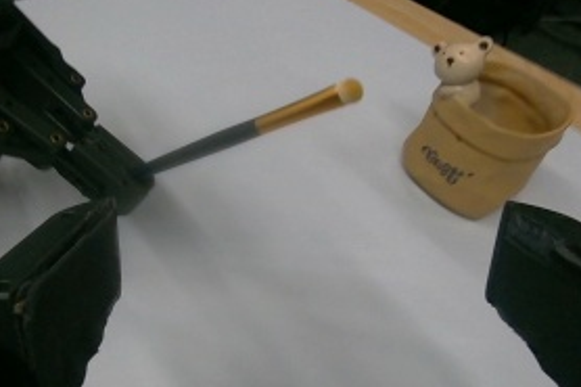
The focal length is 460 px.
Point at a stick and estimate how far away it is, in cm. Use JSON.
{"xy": [251, 132], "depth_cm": 18.0}
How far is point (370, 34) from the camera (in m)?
0.460
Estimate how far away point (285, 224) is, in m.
0.301
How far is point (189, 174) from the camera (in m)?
0.328
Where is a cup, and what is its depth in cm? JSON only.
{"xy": [483, 149], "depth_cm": 26.6}
